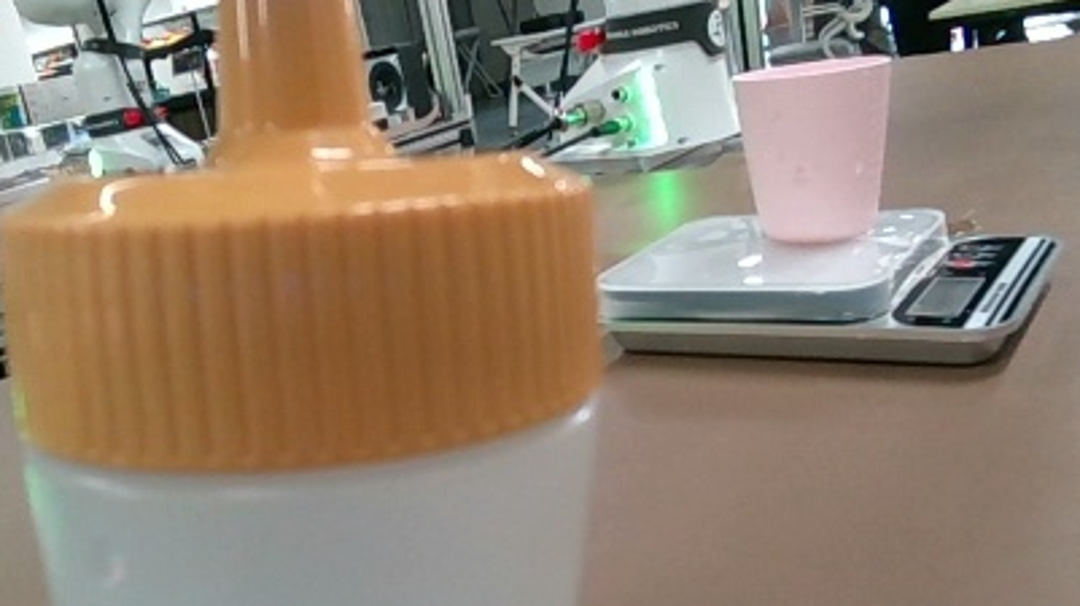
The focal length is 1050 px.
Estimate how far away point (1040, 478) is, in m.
0.339
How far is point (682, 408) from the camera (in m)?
0.452
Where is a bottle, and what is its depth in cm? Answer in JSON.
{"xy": [308, 507], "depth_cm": 8.6}
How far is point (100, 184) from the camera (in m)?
0.087
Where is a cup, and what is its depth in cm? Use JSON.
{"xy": [812, 144], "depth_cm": 49.5}
